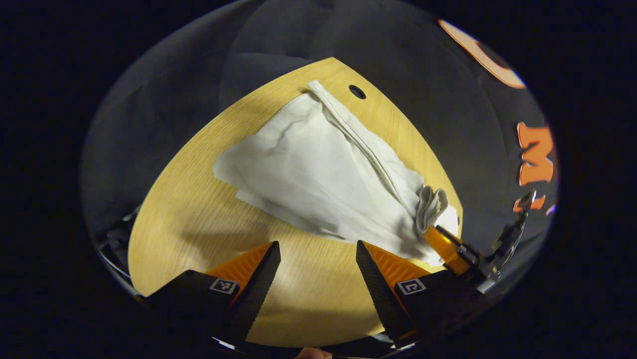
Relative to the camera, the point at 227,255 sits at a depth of 13.5 cm.
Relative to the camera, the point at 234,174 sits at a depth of 15.6 cm.
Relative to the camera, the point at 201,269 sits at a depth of 11.4 cm.
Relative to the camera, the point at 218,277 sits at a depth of 6.3 cm.
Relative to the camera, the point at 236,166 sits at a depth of 15.7 cm.
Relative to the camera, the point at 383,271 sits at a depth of 8.5 cm.
